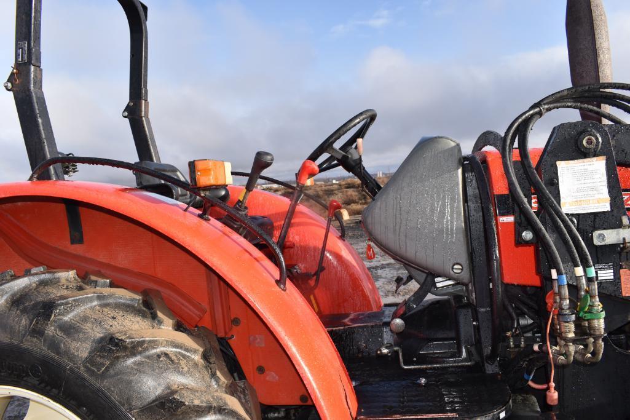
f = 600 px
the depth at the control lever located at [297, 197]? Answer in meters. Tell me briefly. About 2.42 m from the camera.
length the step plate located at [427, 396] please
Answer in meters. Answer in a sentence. It's 0.62 m long.
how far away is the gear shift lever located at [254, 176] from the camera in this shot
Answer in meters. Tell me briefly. 2.30 m from the camera.
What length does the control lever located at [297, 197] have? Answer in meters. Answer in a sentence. That's around 0.37 m.
